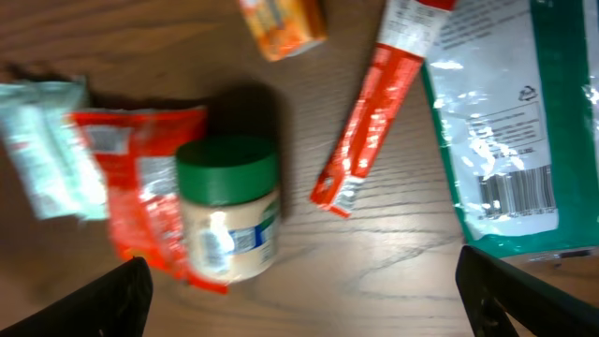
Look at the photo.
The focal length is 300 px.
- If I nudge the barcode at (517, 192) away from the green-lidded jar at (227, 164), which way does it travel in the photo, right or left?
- Right.
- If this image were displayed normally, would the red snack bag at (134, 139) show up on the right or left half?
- Left.
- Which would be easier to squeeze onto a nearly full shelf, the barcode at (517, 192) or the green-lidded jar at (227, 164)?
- The barcode.
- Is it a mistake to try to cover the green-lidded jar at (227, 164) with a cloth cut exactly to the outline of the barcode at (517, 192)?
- Yes.
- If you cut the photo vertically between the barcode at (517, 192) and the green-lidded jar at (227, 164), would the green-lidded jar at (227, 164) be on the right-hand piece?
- No.
